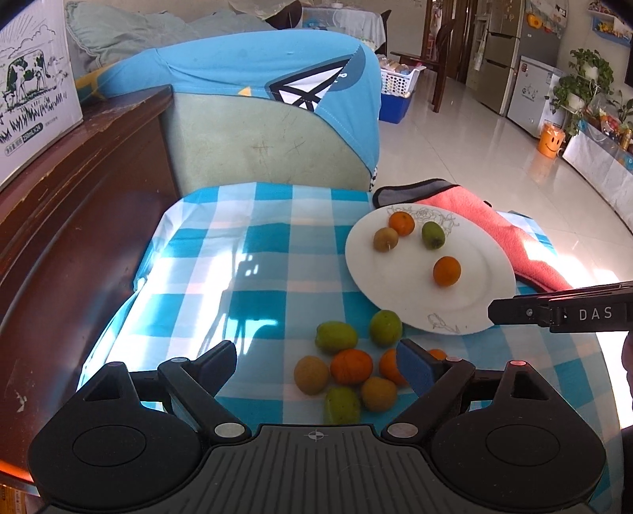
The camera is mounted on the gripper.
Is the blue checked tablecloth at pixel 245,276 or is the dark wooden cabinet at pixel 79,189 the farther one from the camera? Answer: Between the blue checked tablecloth at pixel 245,276 and the dark wooden cabinet at pixel 79,189, the greater distance from the camera belongs to the blue checked tablecloth.
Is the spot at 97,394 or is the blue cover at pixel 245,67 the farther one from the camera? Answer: Between the spot at 97,394 and the blue cover at pixel 245,67, the greater distance from the camera belongs to the blue cover at pixel 245,67.
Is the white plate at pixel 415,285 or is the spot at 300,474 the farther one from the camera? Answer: Between the white plate at pixel 415,285 and the spot at 300,474, the greater distance from the camera belongs to the white plate at pixel 415,285.
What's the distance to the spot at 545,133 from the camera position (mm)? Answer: In camera coordinates, the spot at 545,133 has a depth of 1569 mm.
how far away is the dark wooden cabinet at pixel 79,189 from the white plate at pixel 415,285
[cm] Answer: The real-world distance between the white plate at pixel 415,285 and the dark wooden cabinet at pixel 79,189 is approximately 34.3 cm.
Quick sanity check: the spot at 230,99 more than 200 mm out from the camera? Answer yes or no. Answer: yes
